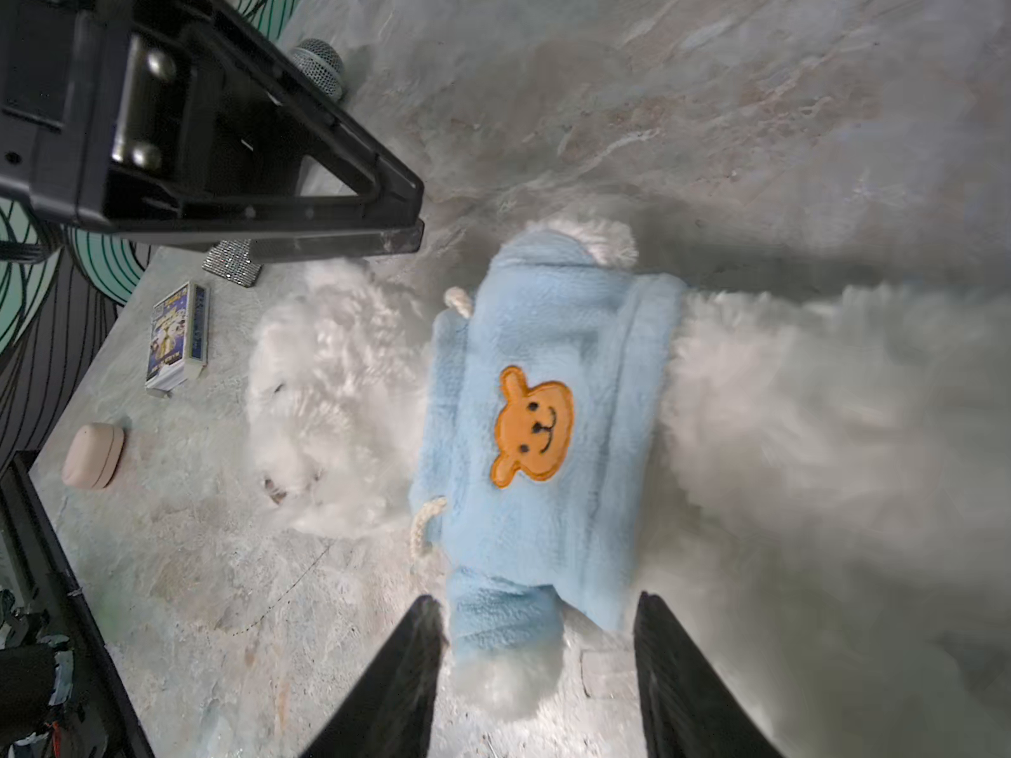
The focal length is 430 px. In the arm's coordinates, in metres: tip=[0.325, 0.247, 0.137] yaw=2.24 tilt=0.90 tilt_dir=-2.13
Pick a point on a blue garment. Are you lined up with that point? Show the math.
Blue garment: at (574, 321)
Going straight down, the gripper lands at: (594, 595)
Offset right in the image ≈ 0.004 m
Offset up in the image ≈ 0.084 m
Image right, in the arm's axes = (cos(yaw), sin(yaw)) = (cos(2.24), sin(2.24)) = (-0.620, 0.784)
Image up, in the arm's axes = (-sin(yaw), cos(yaw)) = (-0.784, -0.620)
Move = offset right × image right + offset up × image up = 0.004 × (-0.620, 0.784) + 0.084 × (-0.784, -0.620) = (-0.068, -0.049) m
Goal = tip + move = (0.325, 0.247) + (-0.068, -0.049) = (0.257, 0.198) m
Length of the move = √((-0.068)² + (-0.049)²) = 0.084 m
Lined up (within 0.02 m)? 0.084 ≥ 0.02, so no
